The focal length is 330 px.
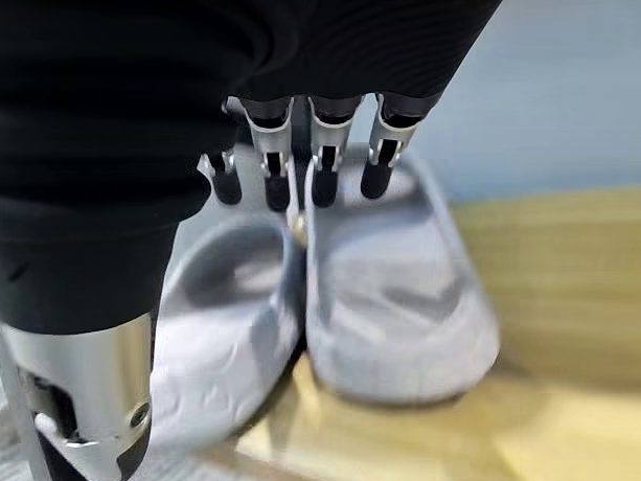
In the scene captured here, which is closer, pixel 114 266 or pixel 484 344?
pixel 114 266

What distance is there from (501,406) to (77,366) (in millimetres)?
184

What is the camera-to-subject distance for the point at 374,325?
0.174m

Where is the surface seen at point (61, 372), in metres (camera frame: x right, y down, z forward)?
(-0.051, 0.026, 0.061)

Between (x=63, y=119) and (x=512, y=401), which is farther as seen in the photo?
(x=512, y=401)

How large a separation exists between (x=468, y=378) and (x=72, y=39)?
187mm

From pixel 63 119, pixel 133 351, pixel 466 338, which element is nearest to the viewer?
pixel 63 119

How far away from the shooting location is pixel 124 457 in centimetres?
7.4

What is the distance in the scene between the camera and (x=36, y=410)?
0.063m

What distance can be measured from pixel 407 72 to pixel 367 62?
11mm

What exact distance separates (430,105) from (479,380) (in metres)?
0.134

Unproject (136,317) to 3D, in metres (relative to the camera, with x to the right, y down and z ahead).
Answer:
(-0.038, 0.016, 0.065)

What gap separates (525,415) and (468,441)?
32 mm

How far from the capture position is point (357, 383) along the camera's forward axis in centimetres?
16.9

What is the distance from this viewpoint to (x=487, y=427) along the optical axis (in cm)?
15.9

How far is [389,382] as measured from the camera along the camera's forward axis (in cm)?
16.6

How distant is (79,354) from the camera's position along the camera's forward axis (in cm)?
6.1

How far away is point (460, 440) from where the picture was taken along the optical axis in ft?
0.508

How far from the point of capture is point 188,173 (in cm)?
6.0

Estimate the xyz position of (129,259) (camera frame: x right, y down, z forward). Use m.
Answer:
(-0.035, 0.004, 0.058)

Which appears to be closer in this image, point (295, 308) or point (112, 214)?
point (112, 214)

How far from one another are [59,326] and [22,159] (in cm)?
3.1

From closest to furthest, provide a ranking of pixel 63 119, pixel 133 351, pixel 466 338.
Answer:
pixel 63 119, pixel 133 351, pixel 466 338
